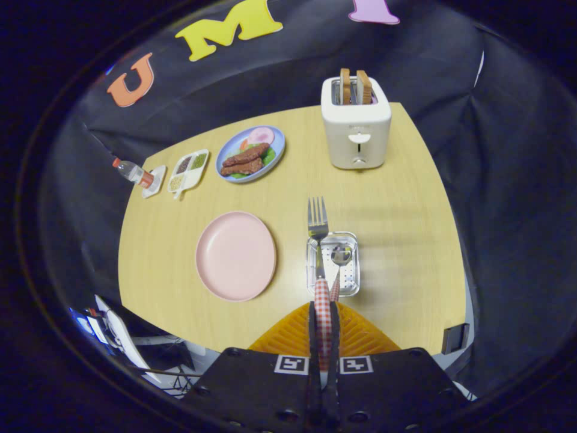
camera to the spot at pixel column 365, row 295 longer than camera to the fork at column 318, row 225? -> yes
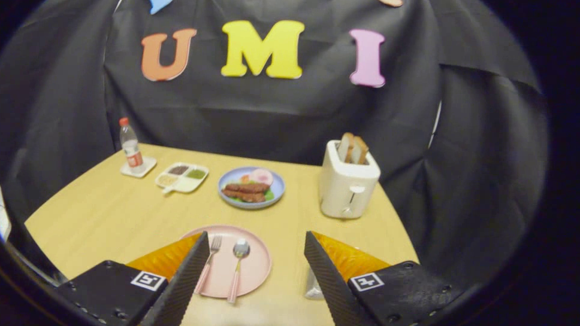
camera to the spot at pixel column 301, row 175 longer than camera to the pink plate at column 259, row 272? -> yes
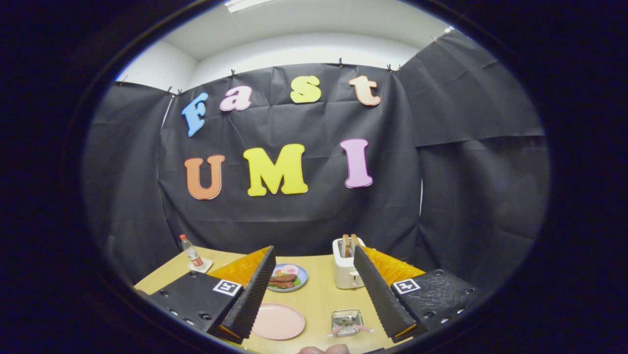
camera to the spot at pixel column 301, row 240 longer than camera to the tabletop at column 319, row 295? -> yes
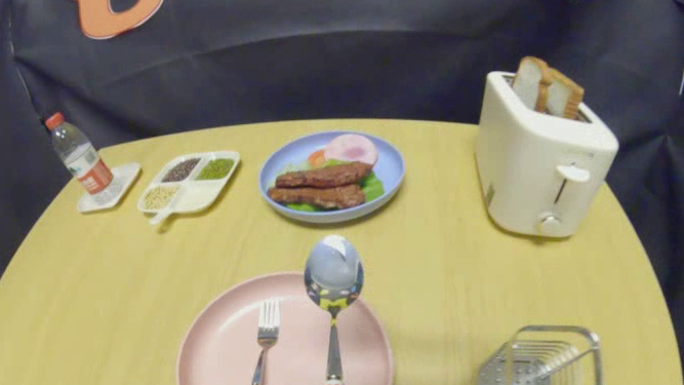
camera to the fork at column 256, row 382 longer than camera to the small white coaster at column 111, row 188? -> no
